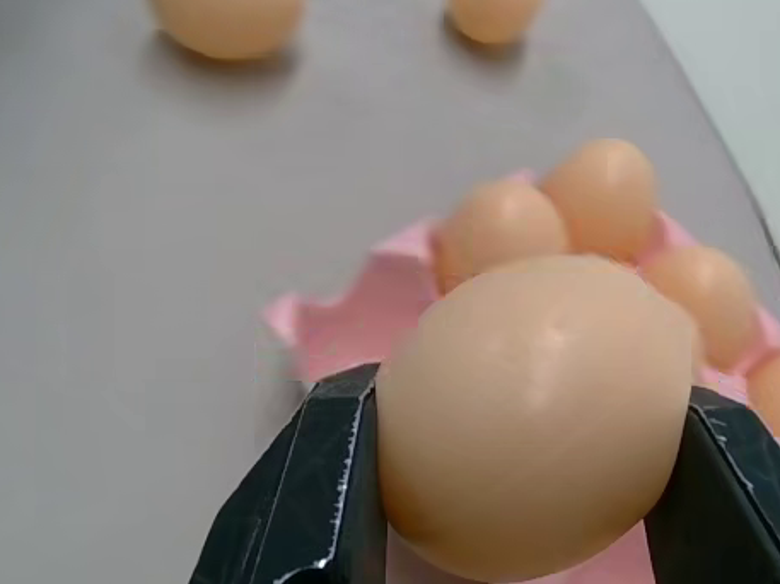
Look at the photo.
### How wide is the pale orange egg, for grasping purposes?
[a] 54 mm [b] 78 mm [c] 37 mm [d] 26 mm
c

